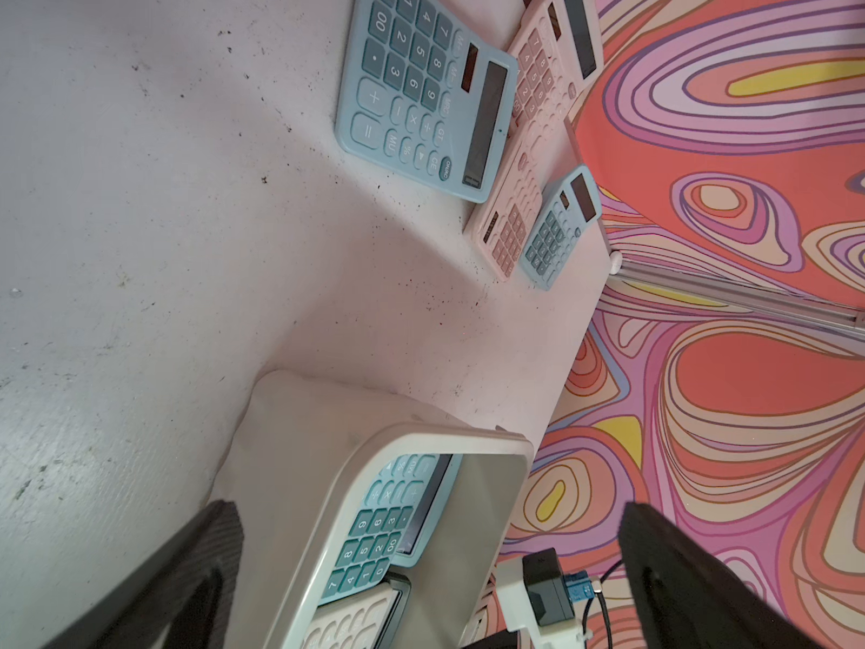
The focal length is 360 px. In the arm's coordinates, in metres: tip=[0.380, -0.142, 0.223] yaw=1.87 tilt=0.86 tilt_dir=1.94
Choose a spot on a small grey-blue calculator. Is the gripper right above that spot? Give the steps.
Small grey-blue calculator: pixel (427, 84)
Spot straight below the gripper: (189, 313)
Gap right in the image: about 0.184 m
Gap up in the image: about 0.128 m
Image right, in the arm's axes = (cos(yaw), sin(yaw)) = (cos(1.87), sin(1.87)) = (-0.295, 0.956)
Image up, in the arm's axes = (-sin(yaw), cos(yaw)) = (-0.956, -0.295)
Move = gap right * image right + gap up * image up = 0.184 * (-0.295, 0.956) + 0.128 * (-0.956, -0.295) = (-0.177, 0.138) m
Target = tip + move = (0.380, -0.142) + (-0.177, 0.138) = (0.203, -0.004) m
Length of the move = sqrt((-0.177)^2 + 0.138^2) = 0.224 m
Lined up (within 0.02 m)? 0.224 >= 0.02, so no
